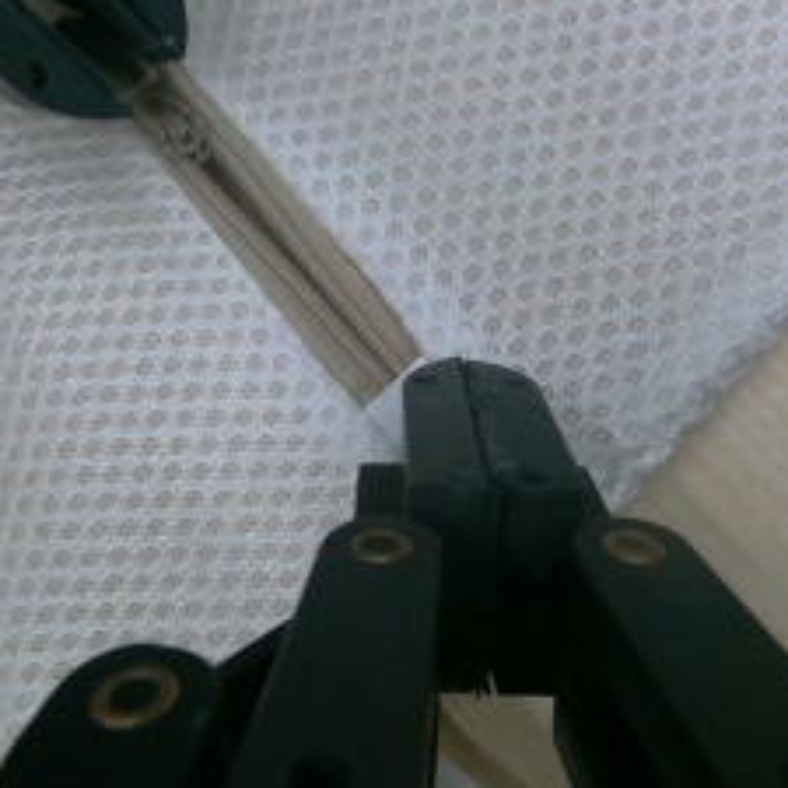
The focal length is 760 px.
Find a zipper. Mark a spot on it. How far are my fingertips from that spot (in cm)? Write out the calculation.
Where the fingertips would meet: pixel (458, 425), depth ≈ 11.2 cm
Zipper: pixel (323, 295), depth ≈ 11.5 cm
Forward = object depth - fingertip depth = 11.5 - 11.2 = 0.3 cm
Right of the fingertips ≈ -2.0 cm
Down from the fingertips ≈ -1.9 cm
Straight-line distance = √(forward² + right² + down²) = √(0.3² + (-2.0)² + (-1.9)²) = 2.8 cm
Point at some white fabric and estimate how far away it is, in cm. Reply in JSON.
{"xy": [597, 145], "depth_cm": 11.2}
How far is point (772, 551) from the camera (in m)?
0.105
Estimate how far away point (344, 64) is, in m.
0.120
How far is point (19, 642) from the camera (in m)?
0.117
